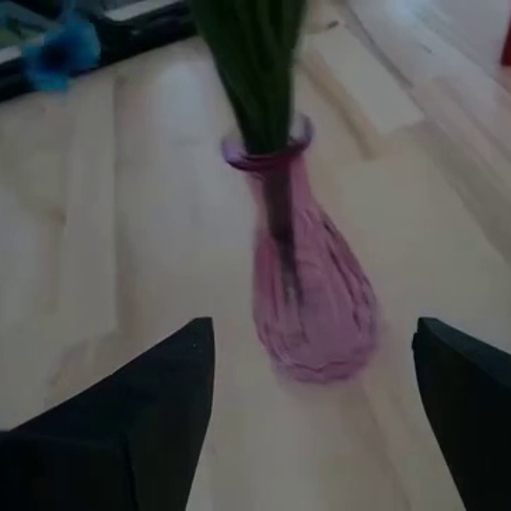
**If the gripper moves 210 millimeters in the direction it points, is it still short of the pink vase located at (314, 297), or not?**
No.

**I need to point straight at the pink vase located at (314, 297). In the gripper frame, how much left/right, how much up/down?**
7 millimeters to the right, then 38 millimeters down.

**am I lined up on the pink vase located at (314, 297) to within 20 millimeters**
No.

